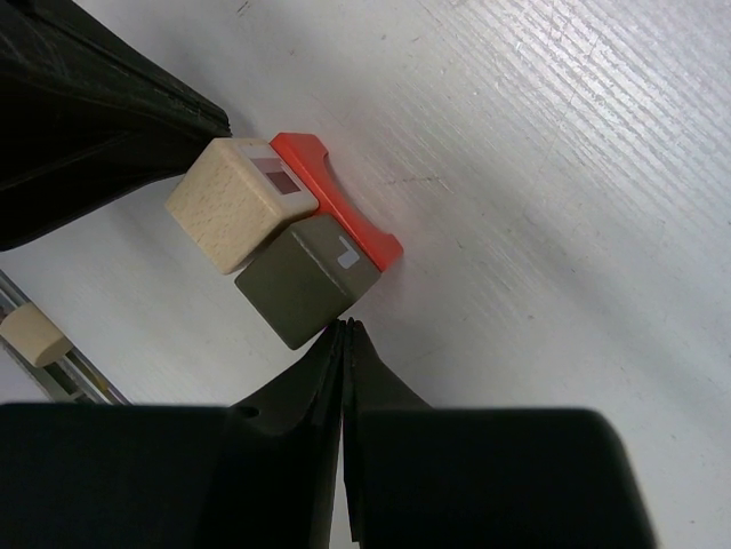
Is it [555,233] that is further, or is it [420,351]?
[420,351]

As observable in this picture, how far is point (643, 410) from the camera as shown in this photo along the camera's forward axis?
0.557ft

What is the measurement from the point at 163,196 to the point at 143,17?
0.074 m

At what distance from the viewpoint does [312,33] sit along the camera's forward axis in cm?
16.7

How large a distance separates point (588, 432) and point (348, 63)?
0.163 m

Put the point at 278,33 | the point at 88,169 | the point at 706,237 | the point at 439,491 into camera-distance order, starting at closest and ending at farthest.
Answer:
1. the point at 439,491
2. the point at 88,169
3. the point at 706,237
4. the point at 278,33

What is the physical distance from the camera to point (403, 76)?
0.529ft

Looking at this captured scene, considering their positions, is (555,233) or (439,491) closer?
(439,491)

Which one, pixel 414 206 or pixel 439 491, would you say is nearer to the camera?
pixel 439 491

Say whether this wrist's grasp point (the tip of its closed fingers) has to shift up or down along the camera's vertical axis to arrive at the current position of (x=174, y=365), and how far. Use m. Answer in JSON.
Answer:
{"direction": "down", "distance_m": 0.028}

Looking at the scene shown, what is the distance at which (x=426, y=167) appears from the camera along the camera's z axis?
168 mm

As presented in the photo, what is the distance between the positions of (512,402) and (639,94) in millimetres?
121

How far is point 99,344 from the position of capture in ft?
0.815

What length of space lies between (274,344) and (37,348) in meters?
0.148

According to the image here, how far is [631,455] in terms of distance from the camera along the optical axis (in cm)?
17.6

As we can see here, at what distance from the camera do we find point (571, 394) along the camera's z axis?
0.176m

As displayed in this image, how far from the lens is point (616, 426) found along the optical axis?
0.572ft

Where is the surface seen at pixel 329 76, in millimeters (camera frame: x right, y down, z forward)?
(-14, -78, 169)

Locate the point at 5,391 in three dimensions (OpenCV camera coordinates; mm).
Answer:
(-228, 70, 280)

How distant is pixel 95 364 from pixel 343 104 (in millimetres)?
204

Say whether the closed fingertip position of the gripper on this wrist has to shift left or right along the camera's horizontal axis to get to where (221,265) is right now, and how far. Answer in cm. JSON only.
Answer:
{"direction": "left", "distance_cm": 3.8}

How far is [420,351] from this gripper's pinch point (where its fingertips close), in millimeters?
52

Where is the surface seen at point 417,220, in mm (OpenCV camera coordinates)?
(20, -24, 175)

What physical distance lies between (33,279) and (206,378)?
118mm

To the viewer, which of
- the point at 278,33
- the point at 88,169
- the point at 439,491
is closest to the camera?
the point at 439,491

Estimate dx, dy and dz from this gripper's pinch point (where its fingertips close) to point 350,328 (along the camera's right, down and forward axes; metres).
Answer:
(0.002, -0.002, -0.014)

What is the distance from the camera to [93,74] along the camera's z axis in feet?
0.330
